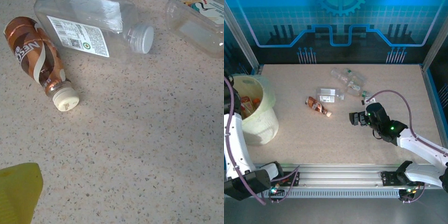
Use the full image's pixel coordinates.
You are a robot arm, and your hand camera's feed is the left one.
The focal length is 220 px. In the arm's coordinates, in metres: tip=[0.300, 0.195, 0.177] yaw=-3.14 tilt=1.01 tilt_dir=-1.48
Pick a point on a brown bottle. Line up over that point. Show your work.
Brown bottle: at (36, 57)
Spot straight below the gripper: (168, 204)
Offset right in the image ~ -0.169 m
Offset up in the image ~ 0.176 m
Image right, in the arm's axes = (cos(yaw), sin(yaw)) = (cos(-3.14), sin(-3.14)) = (-1.000, -0.002)
Image up, in the arm's axes = (-sin(yaw), cos(yaw)) = (0.002, -1.000)
Move = offset right * image right + offset up * image up = -0.169 * (-1.000, -0.002) + 0.176 * (0.002, -1.000) = (0.169, -0.176) m
Target = tip + move = (0.300, 0.195) + (0.169, -0.176) = (0.469, 0.019) m
Distance to move = sqrt(0.169**2 + (-0.176)**2) = 0.244 m
Lined up to begin with (within 0.02 m)? 0.244 >= 0.02, so no
